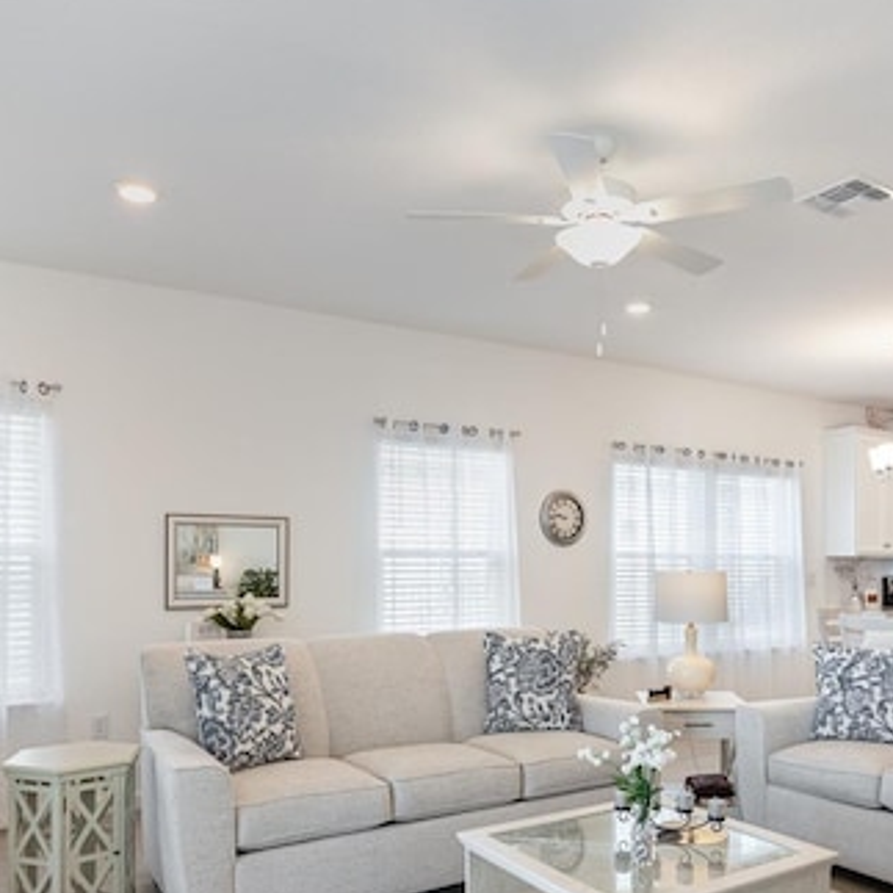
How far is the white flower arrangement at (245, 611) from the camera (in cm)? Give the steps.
Edges: (213, 626), (270, 603)
Physical size ≈ 32.9 cm
Apparent size = √((270 - 213)² + (626 - 603)²) = 61 px
Focal length ≈ 870 px
Depth = focal length × physical size / apparent size = 870 × 32.9 / 61 = 469.2 cm
